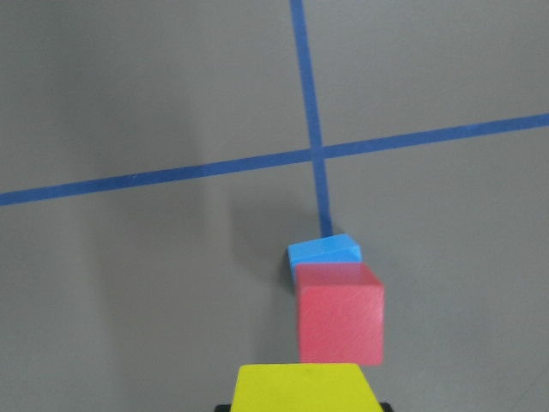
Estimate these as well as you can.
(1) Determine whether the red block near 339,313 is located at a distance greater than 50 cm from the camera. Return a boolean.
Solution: false
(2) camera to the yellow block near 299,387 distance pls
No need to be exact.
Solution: That's 14 cm.
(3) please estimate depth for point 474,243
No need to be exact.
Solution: 33 cm from the camera.
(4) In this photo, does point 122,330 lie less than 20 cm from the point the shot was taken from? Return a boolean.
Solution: false
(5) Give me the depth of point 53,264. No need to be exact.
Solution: Its depth is about 33 cm.
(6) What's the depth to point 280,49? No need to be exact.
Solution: Approximately 31 cm.
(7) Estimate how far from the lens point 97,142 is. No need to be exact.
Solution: It's about 32 cm away.
